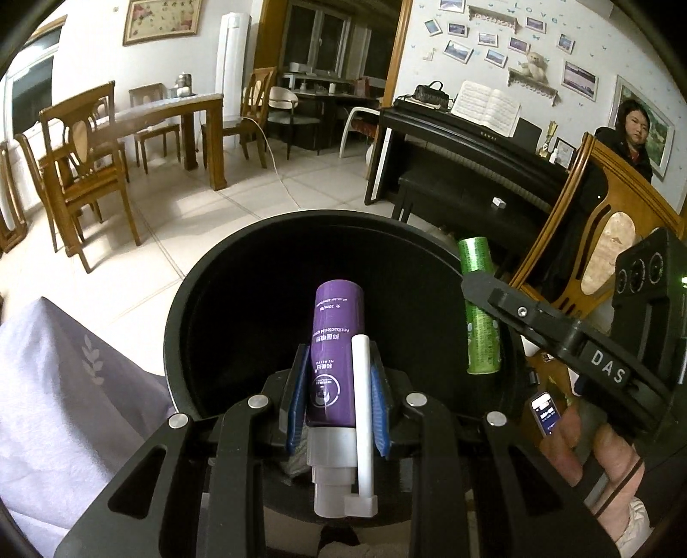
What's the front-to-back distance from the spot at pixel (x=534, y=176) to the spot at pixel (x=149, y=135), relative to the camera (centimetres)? 88cm.
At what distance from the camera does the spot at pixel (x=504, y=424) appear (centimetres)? 6cm.
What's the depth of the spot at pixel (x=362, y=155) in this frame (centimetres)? 310cm.
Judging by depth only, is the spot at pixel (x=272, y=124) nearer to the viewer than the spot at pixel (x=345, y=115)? Yes.
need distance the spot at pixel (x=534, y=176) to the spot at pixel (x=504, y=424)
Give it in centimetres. 160cm.
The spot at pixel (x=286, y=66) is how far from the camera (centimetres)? 300cm.
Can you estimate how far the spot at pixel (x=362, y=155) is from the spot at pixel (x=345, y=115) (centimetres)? 62cm.
